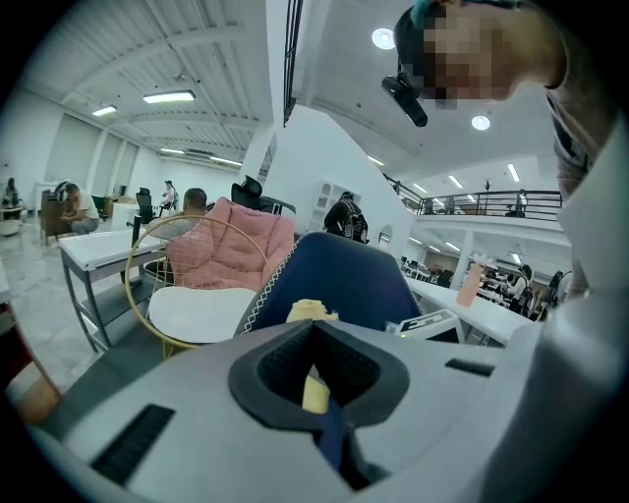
Between the chair at [339, 280] and the spot at pixel [345, 174], how much farther out is the latter? Give it in meters. Round it.
2.8 metres

Does the spot at pixel [271, 290] appear deeper in the image than the spot at pixel [402, 301]? (Y/N)
N

The spot at pixel [258, 278]: more than 0.4 metres from the lens or not? (Y/N)
Y

4 metres — is the spot at pixel [238, 125] closer than that to the camera? (Y/N)
Y

